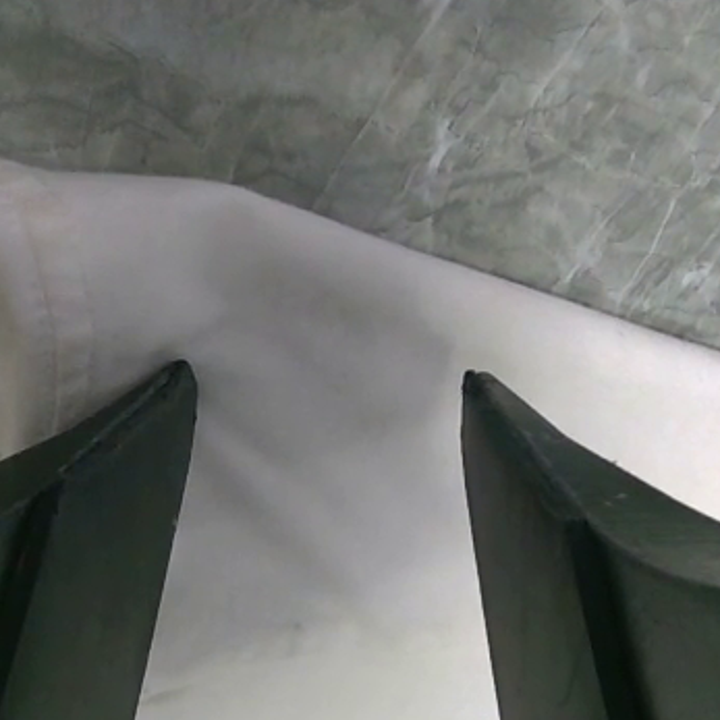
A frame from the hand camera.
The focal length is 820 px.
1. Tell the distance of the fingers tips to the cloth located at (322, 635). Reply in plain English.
From the end effector fingertips to the cloth located at (322, 635) it is 71 mm.
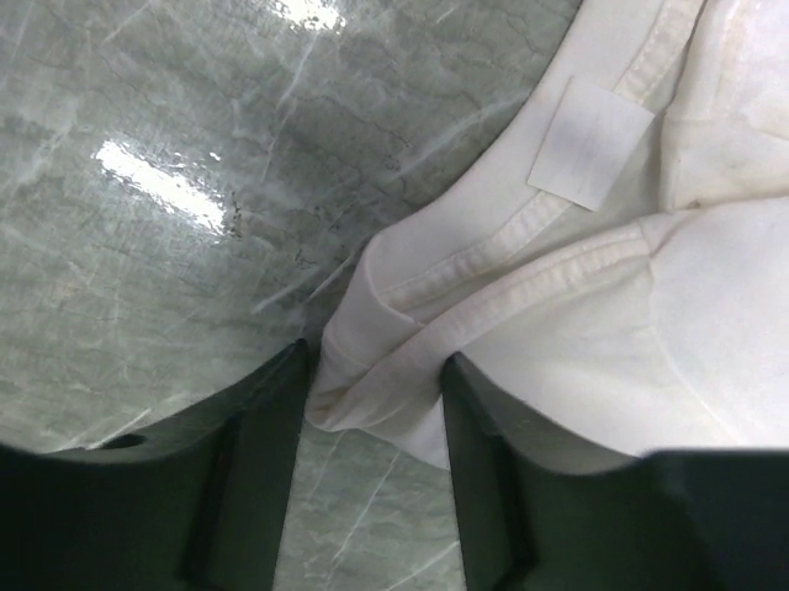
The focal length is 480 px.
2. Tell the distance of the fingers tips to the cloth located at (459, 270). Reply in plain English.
From the end effector fingertips to the cloth located at (459, 270) it is 37 mm.
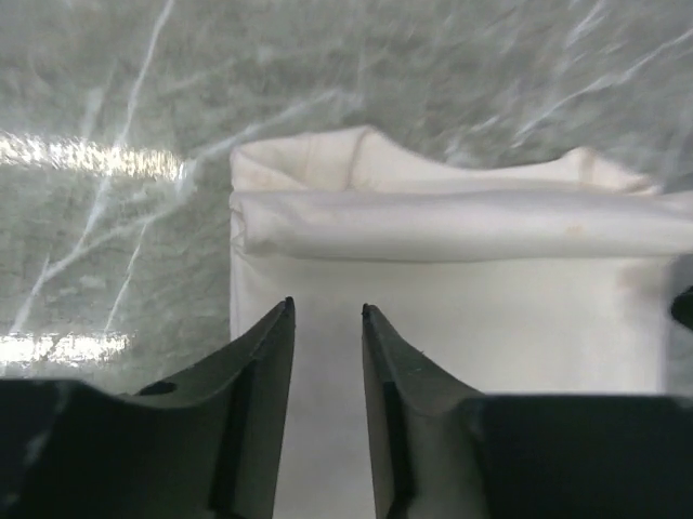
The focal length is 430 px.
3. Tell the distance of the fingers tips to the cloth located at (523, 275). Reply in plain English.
From the end effector fingertips to the cloth located at (523, 275) it is 129 mm.
